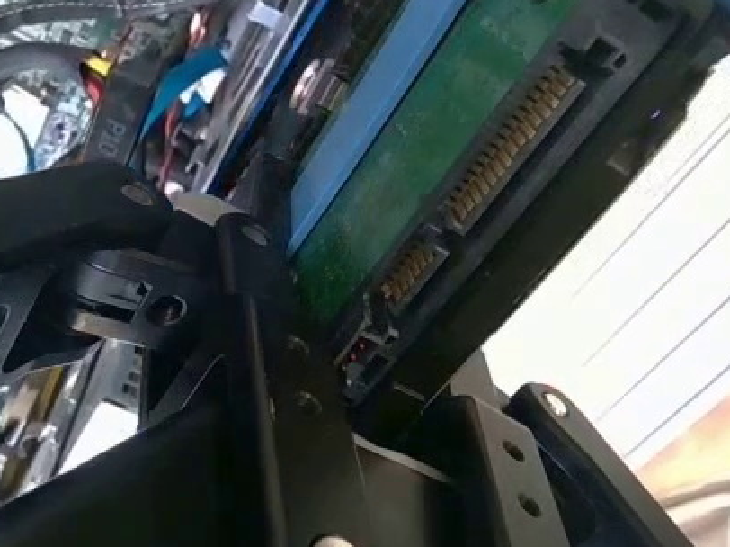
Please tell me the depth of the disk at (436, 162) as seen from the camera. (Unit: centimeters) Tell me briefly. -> Looking through the camera, the disk at (436, 162) is about 10.6 cm away.
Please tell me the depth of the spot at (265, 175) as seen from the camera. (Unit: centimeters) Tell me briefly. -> Looking through the camera, the spot at (265, 175) is about 14.6 cm away.
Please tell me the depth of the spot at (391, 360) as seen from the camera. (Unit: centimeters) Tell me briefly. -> Looking through the camera, the spot at (391, 360) is about 10.9 cm away.
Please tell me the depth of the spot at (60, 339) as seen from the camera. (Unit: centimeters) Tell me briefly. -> Looking through the camera, the spot at (60, 339) is about 9.9 cm away.
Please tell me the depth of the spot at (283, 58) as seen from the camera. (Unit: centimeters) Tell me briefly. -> Looking through the camera, the spot at (283, 58) is about 18.4 cm away.
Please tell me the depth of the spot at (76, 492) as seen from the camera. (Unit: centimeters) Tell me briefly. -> Looking through the camera, the spot at (76, 492) is about 6.6 cm away.
